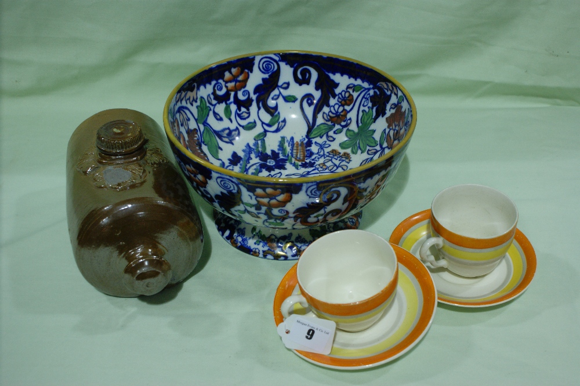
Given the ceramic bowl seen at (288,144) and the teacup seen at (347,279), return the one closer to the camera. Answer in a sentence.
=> Checking the ceramic bowl seen at (288,144) against the teacup seen at (347,279), the one with less depth is the teacup.
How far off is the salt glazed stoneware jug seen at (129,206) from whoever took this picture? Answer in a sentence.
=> The salt glazed stoneware jug seen at (129,206) sits 70.1 cm from the camera.
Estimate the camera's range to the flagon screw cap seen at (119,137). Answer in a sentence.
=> The photo places the flagon screw cap seen at (119,137) at a depth of 75.2 cm.
